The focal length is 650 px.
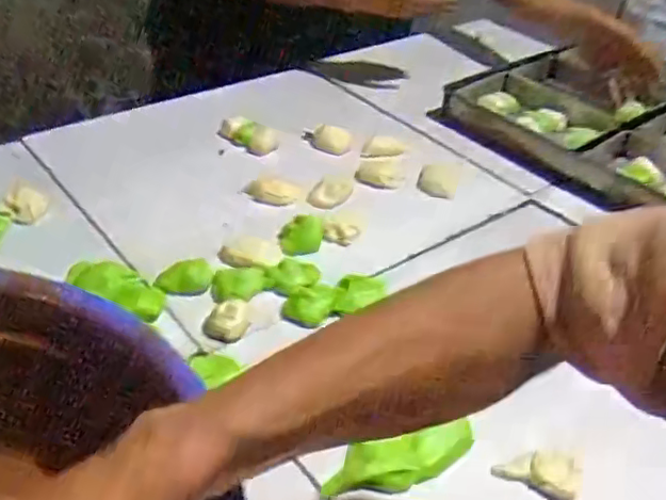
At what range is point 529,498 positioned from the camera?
1.638 feet

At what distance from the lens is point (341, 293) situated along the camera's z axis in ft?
2.201

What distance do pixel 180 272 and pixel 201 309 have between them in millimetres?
48

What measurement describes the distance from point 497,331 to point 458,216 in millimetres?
565

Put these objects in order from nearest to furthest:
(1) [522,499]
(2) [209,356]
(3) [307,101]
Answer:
(1) [522,499] < (2) [209,356] < (3) [307,101]

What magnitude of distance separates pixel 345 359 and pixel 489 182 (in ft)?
1.950

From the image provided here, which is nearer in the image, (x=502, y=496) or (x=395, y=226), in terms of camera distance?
(x=502, y=496)

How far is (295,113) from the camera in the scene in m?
0.751

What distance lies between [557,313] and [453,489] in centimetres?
24.0

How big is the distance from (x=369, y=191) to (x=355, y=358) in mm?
528

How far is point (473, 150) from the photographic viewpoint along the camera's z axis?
31.69 inches

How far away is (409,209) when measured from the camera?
33.52 inches

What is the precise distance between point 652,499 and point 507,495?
104mm

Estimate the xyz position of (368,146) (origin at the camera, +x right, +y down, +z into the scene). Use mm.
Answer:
(42, -125, 787)

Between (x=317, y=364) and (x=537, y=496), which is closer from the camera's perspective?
(x=317, y=364)

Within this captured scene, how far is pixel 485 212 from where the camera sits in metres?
0.876

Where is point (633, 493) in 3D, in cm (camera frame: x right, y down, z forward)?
(22.5, 18.2, 49.4)

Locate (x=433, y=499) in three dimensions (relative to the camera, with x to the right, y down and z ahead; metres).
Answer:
(0.076, 0.189, 0.493)

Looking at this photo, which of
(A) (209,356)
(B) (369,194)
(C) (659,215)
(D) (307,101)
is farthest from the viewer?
(B) (369,194)

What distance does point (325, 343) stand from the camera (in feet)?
1.014

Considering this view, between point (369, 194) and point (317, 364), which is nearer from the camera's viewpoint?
point (317, 364)

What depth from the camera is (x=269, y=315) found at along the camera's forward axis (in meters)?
0.630

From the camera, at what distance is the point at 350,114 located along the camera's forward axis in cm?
72.9
